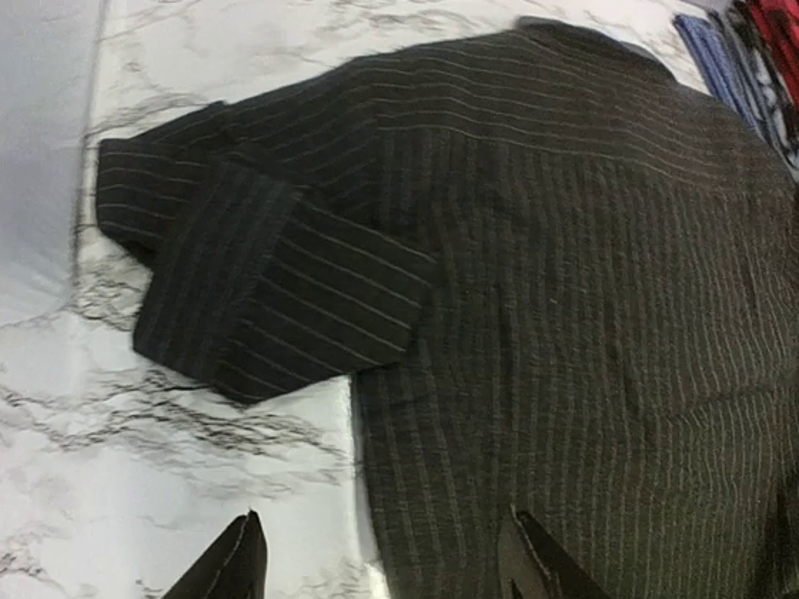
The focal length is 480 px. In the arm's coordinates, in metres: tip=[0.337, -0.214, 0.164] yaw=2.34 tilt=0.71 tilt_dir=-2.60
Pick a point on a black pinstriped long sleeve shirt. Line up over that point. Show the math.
Black pinstriped long sleeve shirt: at (545, 250)
Spot straight below the gripper: (328, 466)
Gap right in the image ≈ 0.131 m
Gap up in the image ≈ 0.121 m
Image right, in the arm's axes = (cos(yaw), sin(yaw)) = (cos(2.34), sin(2.34)) = (-0.696, 0.718)
Image up, in the arm's axes = (-sin(yaw), cos(yaw)) = (-0.718, -0.696)
Move = gap right × image right + gap up × image up = 0.131 × (-0.696, 0.718) + 0.121 × (-0.718, -0.696) = (-0.178, 0.010) m
New position = tip + move = (0.337, -0.214) + (-0.178, 0.010) = (0.159, -0.204) m
Length of the move = √((-0.178)² + 0.010²) = 0.178 m
Lined up to begin with (within 0.02 m)? 0.178 ≥ 0.02, so no
